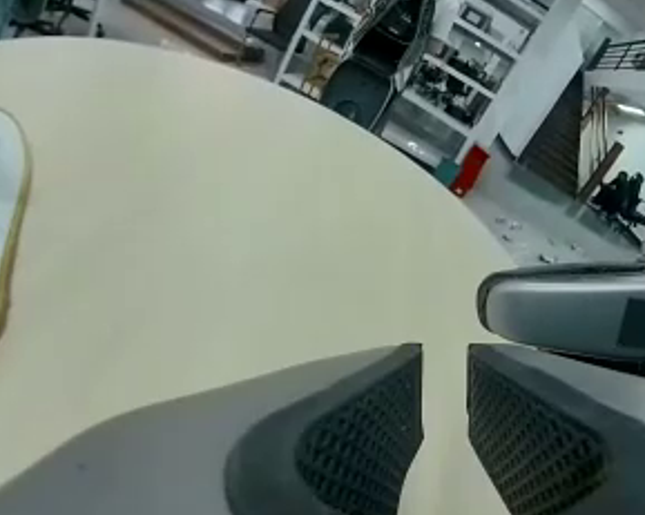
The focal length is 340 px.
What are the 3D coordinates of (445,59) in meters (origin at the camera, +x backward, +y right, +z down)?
(-2.626, 1.044, -1.842)

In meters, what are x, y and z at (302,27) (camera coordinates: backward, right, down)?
(-2.780, -0.320, -2.082)

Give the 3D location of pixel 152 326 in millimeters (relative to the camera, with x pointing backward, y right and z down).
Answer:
(-276, -133, 56)

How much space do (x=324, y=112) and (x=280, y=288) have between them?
61.6 centimetres

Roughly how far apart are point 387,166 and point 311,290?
43.6 centimetres

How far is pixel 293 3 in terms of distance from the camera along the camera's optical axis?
301.2 cm

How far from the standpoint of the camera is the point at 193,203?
401mm

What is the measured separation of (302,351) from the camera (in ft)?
1.012

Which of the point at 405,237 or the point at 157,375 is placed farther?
the point at 405,237

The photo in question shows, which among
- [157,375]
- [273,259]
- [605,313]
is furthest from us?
[273,259]

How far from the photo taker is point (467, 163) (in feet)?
9.407

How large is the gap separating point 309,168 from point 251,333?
1.123 feet

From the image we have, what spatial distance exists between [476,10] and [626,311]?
327.9 centimetres

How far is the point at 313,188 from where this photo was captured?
0.529m

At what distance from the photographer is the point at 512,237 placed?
275.5 centimetres

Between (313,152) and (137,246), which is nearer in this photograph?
(137,246)

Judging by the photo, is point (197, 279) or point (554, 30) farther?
point (554, 30)

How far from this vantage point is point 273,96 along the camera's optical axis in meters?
0.758

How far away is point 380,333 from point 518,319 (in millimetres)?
233

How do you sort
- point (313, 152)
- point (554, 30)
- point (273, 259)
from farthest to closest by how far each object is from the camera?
point (554, 30)
point (313, 152)
point (273, 259)

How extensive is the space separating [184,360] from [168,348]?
15 mm

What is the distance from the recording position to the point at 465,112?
113.19 inches

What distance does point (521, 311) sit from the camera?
0.417 ft
